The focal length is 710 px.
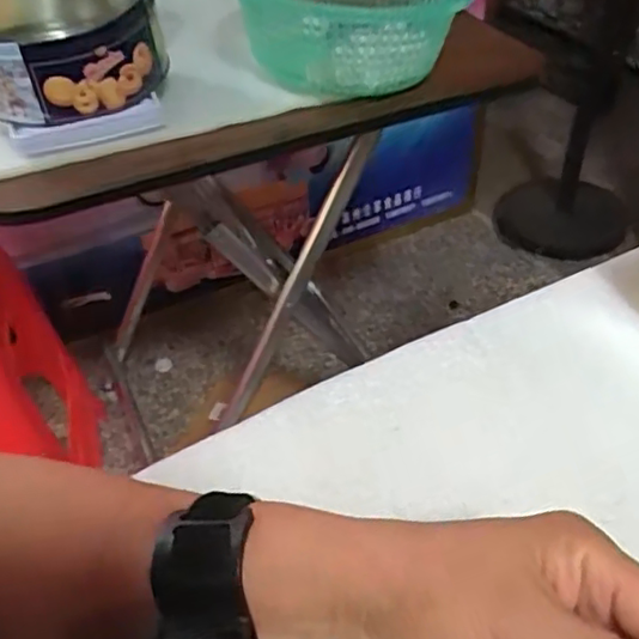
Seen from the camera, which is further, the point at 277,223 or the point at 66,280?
the point at 277,223

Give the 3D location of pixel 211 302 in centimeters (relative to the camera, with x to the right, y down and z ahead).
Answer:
(-23.4, -3.6, 155.0)

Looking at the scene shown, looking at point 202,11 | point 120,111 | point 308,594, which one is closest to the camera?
point 308,594

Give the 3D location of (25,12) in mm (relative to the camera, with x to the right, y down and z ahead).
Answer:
(-318, -331, 803)

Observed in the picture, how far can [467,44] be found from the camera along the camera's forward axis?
76.1 cm

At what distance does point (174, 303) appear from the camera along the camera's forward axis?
1541 mm

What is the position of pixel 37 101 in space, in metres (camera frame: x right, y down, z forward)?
(-0.242, -0.186, 0.631)

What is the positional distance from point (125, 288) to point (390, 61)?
36.15 inches

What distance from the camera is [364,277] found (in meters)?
1.680

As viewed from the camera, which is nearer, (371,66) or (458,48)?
(371,66)

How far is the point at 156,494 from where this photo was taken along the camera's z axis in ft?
0.964

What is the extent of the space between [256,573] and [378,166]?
1.437 m

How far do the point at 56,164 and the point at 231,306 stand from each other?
35.35 inches

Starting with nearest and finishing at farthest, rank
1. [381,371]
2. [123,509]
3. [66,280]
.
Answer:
[123,509], [381,371], [66,280]

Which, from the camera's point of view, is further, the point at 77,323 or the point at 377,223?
the point at 377,223

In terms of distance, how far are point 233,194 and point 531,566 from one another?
1262 millimetres

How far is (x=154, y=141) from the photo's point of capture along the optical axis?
675 millimetres

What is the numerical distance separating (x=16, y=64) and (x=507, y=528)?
21.82 inches

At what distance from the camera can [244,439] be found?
0.363m

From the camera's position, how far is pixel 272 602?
0.260 metres

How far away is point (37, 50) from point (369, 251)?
1329 mm

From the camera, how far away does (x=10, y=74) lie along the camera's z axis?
2.001 feet

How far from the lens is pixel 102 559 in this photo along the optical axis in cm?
27.5
